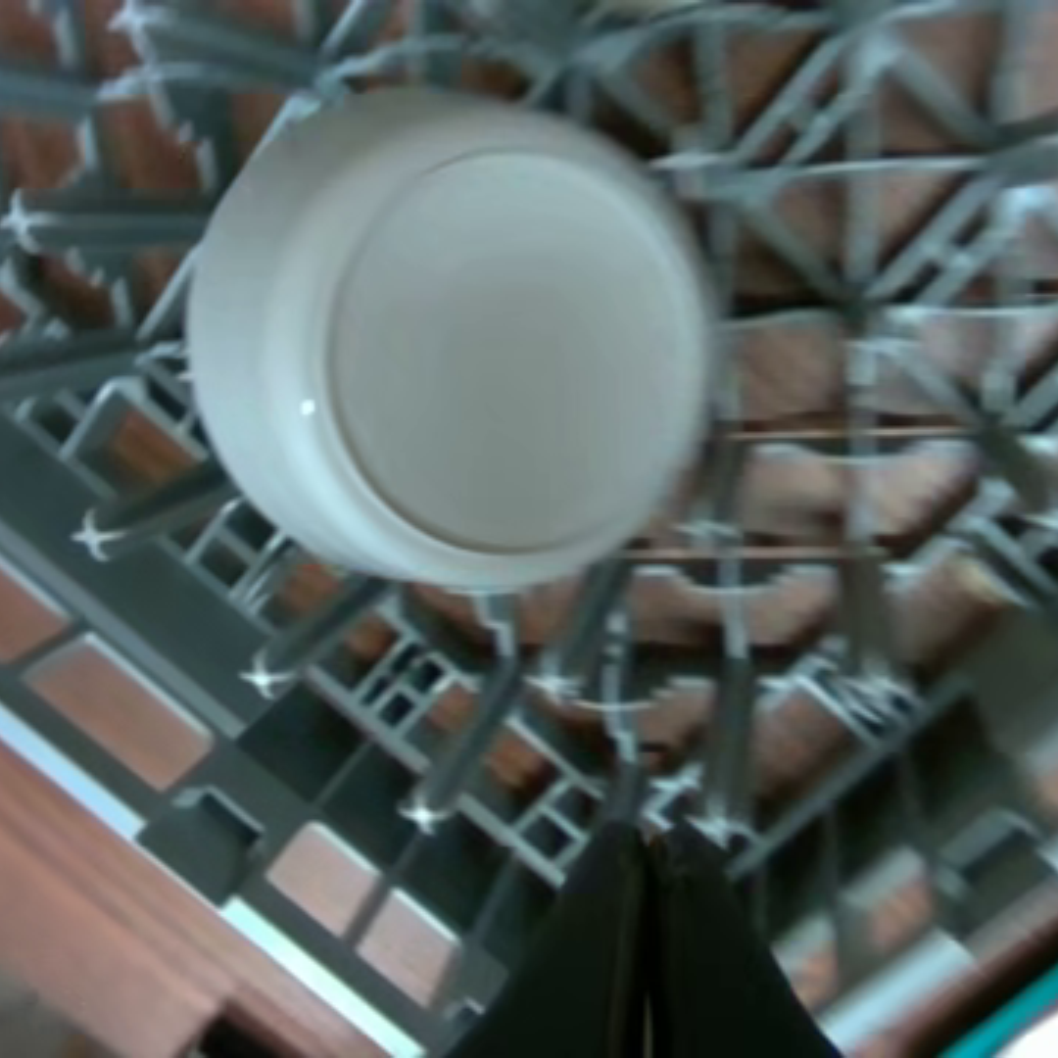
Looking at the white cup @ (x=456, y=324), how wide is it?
approximately 11.3 centimetres

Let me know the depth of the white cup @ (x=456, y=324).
approximately 19.3 centimetres

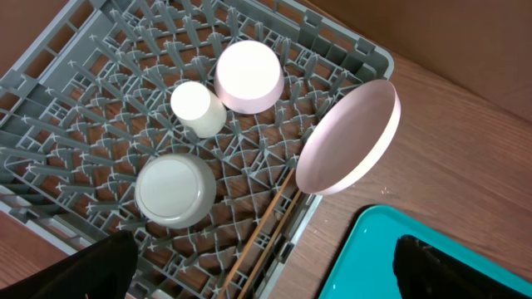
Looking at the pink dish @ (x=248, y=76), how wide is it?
approximately 10.5 centimetres

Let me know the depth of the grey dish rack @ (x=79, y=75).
approximately 48.6 centimetres

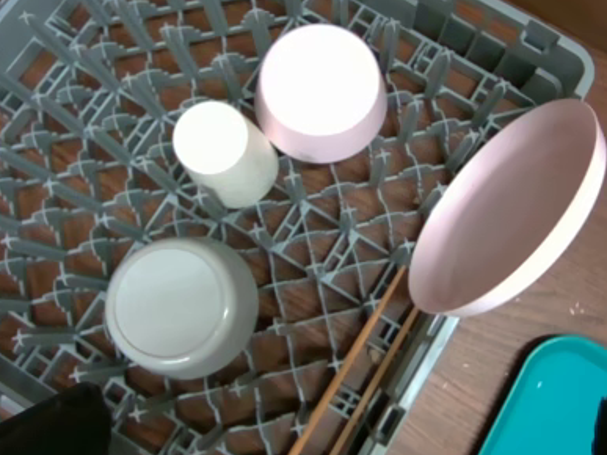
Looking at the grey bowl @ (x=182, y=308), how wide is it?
approximately 11.2 centimetres

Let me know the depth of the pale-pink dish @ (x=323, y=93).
approximately 41.3 centimetres

